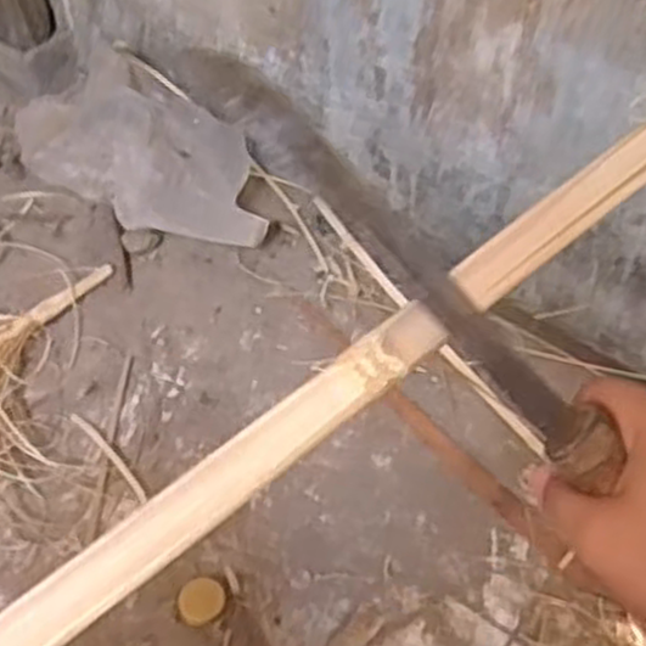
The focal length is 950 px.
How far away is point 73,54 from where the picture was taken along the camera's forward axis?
116.4cm

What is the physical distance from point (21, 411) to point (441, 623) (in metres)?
0.44

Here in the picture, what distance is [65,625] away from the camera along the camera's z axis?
345 millimetres

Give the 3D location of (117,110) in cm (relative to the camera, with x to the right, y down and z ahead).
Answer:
(-22.0, -22.8, 103.0)

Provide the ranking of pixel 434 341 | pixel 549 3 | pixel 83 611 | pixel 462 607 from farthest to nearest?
pixel 462 607
pixel 549 3
pixel 434 341
pixel 83 611

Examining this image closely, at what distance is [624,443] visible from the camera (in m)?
0.38

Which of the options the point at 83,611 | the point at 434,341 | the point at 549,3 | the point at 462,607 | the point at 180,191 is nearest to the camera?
the point at 83,611

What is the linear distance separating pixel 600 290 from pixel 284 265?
33.3 centimetres

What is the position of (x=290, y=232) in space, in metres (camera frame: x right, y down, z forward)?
(-0.036, -0.098, 1.043)

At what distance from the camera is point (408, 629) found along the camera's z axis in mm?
796

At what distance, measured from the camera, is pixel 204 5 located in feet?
3.18

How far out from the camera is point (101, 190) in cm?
104.5

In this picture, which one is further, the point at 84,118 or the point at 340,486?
the point at 84,118

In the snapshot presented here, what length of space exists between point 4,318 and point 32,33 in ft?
1.19

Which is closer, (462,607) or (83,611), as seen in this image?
(83,611)

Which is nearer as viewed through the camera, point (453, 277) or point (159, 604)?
point (453, 277)

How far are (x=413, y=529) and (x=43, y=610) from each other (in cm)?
54.0

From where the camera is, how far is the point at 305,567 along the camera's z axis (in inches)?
32.57

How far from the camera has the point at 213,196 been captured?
1010 mm

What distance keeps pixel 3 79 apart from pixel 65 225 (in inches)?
10.21

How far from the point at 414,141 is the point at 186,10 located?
286mm

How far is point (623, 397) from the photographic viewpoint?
395 mm

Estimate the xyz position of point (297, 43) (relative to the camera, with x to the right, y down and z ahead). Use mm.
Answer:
(-24, -267, 916)
